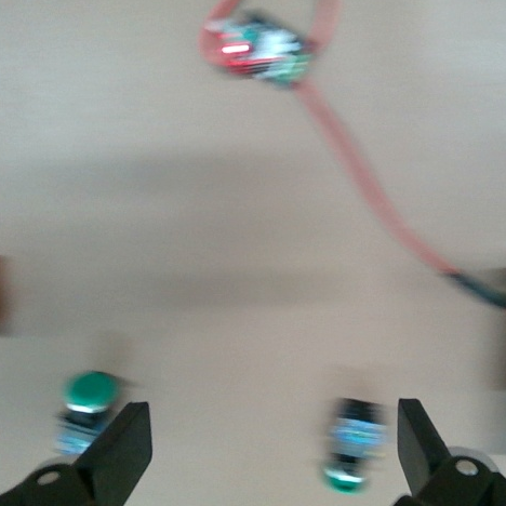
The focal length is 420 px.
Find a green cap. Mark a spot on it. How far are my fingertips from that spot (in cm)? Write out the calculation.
Where the fingertips would meet: pixel (276, 409), depth ≈ 16.4 cm
Green cap: pixel (91, 391), depth ≈ 36.9 cm
Ahead = object depth - fingertip depth = 36.9 - 16.4 = 20.5 cm
Right of the fingertips ≈ -17.7 cm
Down from the fingertips ≈ 6.3 cm
Total distance = √(ahead² + right² + down²) = √(20.5² + (-17.7)² + 6.3²) = 27.8 cm
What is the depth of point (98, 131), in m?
0.32
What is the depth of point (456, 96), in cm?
29.6
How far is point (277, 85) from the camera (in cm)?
30.1
